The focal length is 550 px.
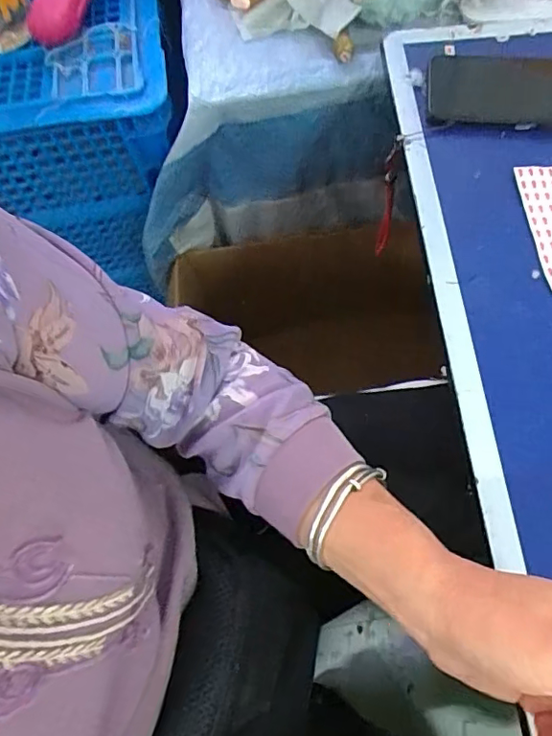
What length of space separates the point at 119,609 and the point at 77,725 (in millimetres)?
49

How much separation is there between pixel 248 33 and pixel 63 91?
0.638 feet

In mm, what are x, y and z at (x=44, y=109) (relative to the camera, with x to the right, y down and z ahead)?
(-226, -255, 549)

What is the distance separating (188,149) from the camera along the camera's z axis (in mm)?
564

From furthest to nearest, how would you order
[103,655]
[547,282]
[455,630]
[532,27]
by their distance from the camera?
[532,27] → [547,282] → [103,655] → [455,630]

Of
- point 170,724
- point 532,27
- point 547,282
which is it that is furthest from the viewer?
point 532,27

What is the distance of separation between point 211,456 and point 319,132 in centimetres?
38.1

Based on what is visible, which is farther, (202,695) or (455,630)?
(202,695)

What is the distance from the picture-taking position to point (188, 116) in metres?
0.547

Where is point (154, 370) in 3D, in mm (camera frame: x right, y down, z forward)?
(-71, 1, 334)

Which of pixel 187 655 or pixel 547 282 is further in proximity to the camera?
pixel 547 282

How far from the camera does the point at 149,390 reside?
34.0 centimetres

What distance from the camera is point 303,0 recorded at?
540mm

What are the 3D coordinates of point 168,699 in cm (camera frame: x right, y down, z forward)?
(-6.4, 20.0, 35.1)

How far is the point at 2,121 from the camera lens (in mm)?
562

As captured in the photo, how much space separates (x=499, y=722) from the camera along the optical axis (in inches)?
29.18

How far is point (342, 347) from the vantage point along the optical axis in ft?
3.297

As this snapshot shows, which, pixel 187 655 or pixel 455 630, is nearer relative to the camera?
pixel 455 630

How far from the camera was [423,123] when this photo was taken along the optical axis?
0.462m

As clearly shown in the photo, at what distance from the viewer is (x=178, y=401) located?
1.233ft

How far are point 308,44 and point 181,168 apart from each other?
0.592ft

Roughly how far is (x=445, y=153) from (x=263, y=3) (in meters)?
0.264

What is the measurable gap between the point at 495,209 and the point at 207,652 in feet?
1.253
